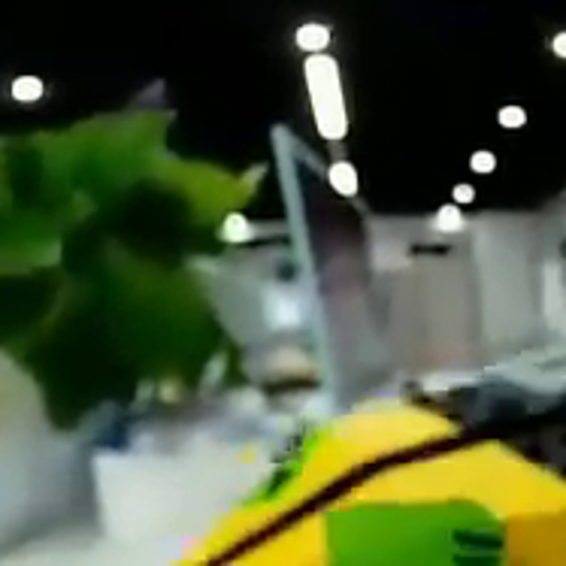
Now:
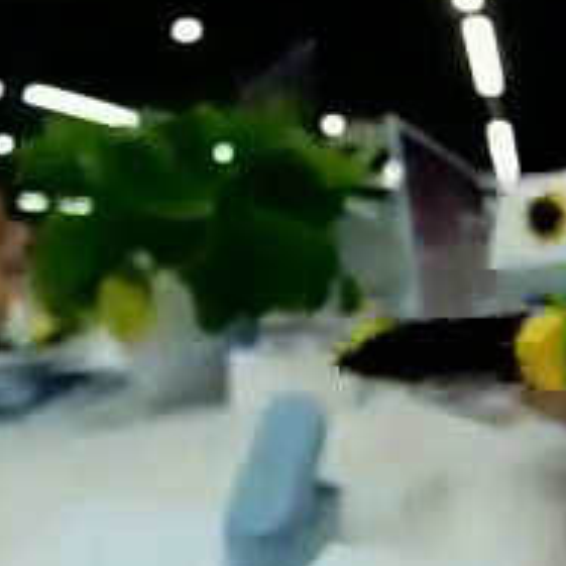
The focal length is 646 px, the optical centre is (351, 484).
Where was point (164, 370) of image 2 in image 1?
[12, 485]
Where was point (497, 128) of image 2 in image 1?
[340, 170]
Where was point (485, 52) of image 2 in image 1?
[328, 92]
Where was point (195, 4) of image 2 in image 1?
[42, 58]
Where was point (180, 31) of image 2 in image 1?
[21, 90]
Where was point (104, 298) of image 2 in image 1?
out of view
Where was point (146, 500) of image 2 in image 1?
out of view
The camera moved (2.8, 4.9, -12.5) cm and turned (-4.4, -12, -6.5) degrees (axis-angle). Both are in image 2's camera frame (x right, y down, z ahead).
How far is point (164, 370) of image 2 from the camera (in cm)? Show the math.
In image 1: (12, 485)
Lens distortion: too large to triangulate
Depth ≈ 52.8 cm
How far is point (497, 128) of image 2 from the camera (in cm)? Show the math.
In image 1: (340, 170)
Lens distortion: too large to triangulate
Depth ≈ 517.5 cm
